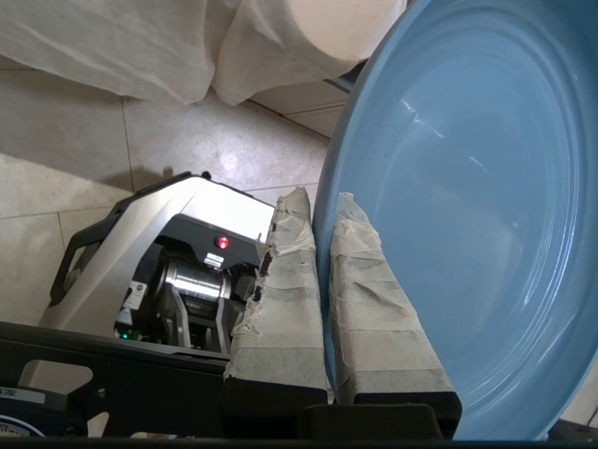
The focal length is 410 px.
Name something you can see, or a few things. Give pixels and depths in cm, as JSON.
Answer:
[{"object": "floor tiles", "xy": [9, 156], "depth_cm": 87.2}]

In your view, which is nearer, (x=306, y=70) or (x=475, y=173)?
(x=475, y=173)

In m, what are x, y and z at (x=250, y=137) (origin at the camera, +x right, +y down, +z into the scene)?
(-0.136, -0.243, 1.132)

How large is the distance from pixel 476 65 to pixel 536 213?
0.259 feet

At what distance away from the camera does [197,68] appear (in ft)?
2.353

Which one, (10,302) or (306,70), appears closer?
(306,70)

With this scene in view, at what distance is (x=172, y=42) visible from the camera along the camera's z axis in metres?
0.646

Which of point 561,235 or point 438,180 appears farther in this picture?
point 561,235

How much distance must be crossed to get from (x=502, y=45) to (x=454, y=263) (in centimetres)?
9.2

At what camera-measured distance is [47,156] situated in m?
0.908

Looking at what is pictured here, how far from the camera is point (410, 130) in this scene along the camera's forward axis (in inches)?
6.31

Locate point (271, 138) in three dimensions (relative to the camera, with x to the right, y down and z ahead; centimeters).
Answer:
(-8.1, -24.6, 116.3)

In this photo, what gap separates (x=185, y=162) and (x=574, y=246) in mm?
975

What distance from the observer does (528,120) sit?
0.184m

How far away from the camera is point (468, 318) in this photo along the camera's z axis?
187 millimetres

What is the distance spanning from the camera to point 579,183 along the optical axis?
19.9 centimetres

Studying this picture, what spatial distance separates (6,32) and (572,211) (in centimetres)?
74.1

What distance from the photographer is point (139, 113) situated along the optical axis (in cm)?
98.5
